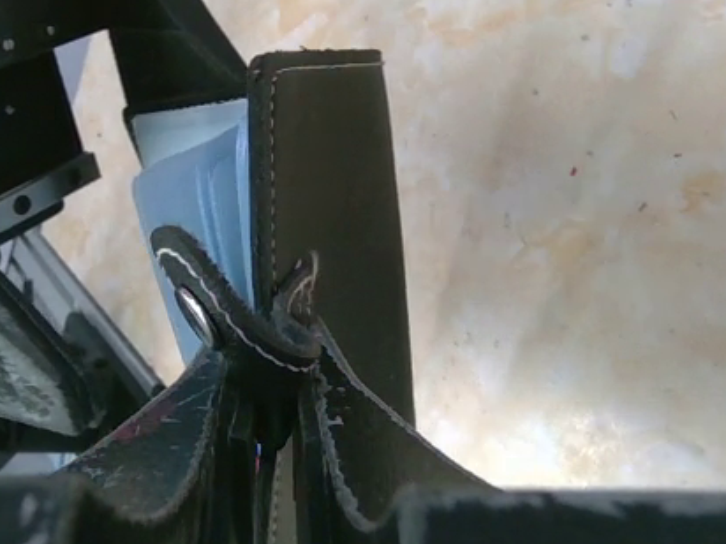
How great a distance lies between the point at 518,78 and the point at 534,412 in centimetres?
12.6

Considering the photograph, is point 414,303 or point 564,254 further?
point 414,303

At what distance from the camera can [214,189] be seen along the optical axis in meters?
0.14

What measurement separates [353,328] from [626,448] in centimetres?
13.9

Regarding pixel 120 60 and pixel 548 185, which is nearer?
pixel 120 60

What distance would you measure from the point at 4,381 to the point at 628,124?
0.689 ft

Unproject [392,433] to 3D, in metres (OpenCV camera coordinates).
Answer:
(0.003, 0.018, 0.089)

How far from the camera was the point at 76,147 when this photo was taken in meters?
0.23

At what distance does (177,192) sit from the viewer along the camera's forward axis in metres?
0.15

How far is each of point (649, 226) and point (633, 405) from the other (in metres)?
0.06

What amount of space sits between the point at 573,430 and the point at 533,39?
14.5 centimetres

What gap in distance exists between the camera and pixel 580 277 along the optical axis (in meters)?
0.27

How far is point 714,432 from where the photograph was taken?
231mm

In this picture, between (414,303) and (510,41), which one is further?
(414,303)

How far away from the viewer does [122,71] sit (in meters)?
0.22

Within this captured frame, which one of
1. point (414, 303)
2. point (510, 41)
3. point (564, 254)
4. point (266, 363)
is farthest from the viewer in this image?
point (414, 303)

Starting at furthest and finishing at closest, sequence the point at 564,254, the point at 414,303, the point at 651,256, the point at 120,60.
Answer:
the point at 414,303
the point at 564,254
the point at 651,256
the point at 120,60

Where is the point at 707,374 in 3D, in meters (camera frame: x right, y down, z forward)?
(0.100, 0.029, 0.234)

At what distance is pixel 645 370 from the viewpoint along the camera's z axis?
9.78 inches

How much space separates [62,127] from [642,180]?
0.611ft

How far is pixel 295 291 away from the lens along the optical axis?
13.4 centimetres

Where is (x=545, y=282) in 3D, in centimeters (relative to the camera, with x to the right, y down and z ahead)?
(6.4, 0.3, 28.0)

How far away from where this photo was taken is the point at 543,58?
290 millimetres
